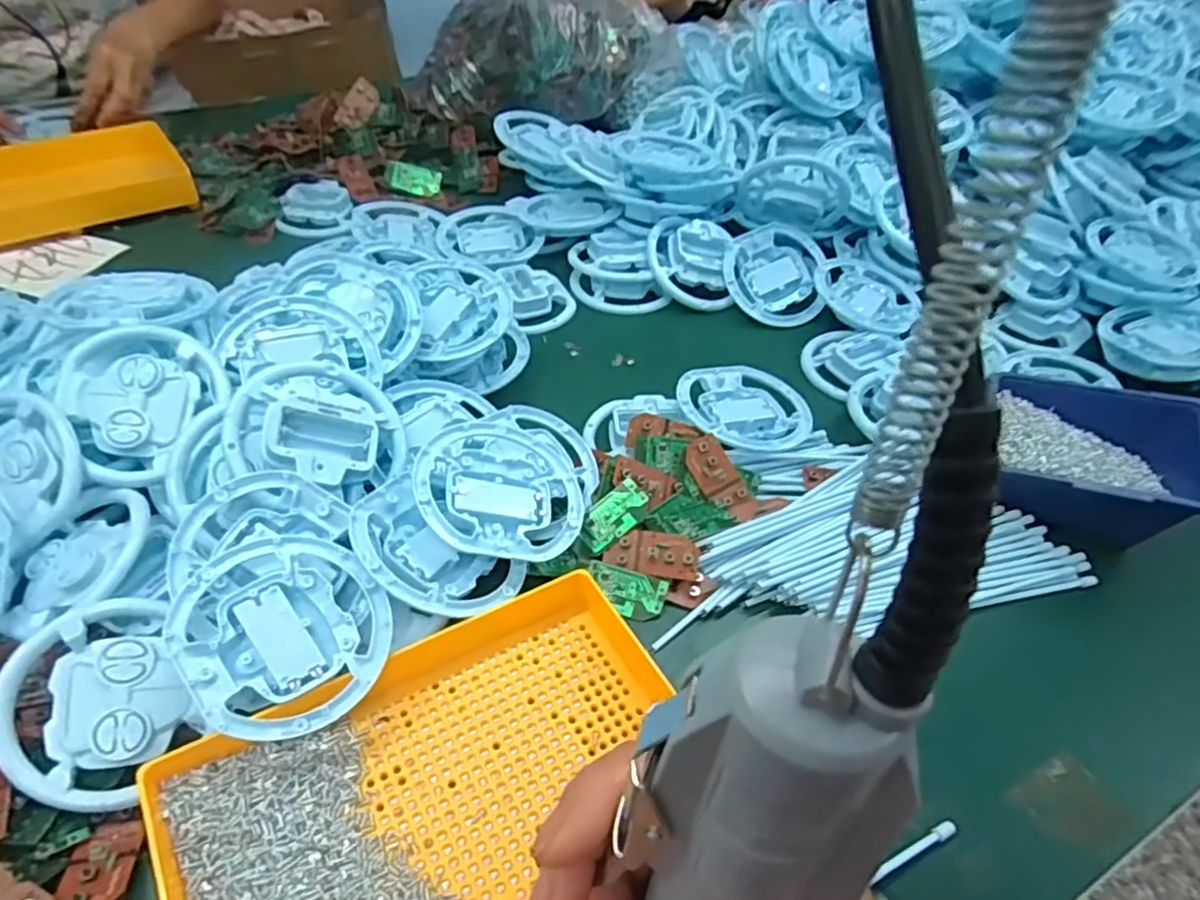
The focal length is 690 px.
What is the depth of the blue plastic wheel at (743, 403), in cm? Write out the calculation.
Edges: (679, 407), (809, 408)
Real size ≈ 10.1 cm
Size in the image = sqrt((809 - 679)^2 + (408 - 407)^2) = 130 px
Distance = focal length * real size / size in the image = 690 * 10.1 / 130 = 53.6 cm
